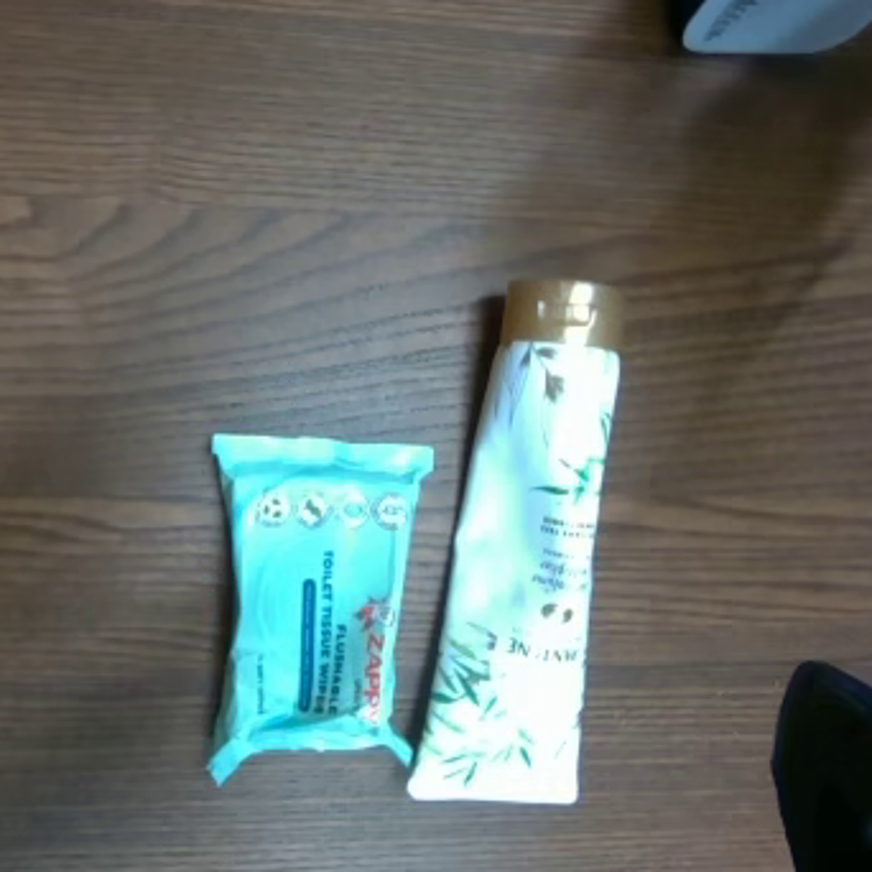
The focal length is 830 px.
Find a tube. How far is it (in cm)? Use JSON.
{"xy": [508, 684], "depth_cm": 31.6}
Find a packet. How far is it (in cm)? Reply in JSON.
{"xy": [319, 493], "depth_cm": 32.0}
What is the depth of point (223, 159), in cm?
35.1
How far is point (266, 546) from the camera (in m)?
0.316
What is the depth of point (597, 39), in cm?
38.2
